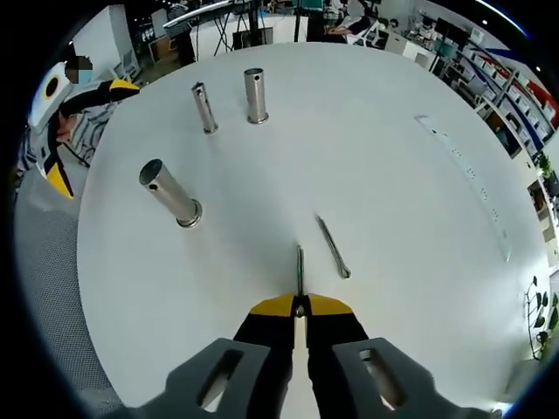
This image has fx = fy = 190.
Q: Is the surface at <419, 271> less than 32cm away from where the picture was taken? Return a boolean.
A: True
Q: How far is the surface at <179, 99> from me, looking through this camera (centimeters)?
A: The depth is 22.7cm.
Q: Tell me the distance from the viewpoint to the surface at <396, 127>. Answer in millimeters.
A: I'd say 209mm.
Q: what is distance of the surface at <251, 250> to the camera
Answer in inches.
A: The surface at <251, 250> sits about 5.3in away.
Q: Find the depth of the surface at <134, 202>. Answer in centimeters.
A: Maybe 14.8cm.
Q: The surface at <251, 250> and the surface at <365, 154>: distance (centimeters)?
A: Straight line: 15.0cm.
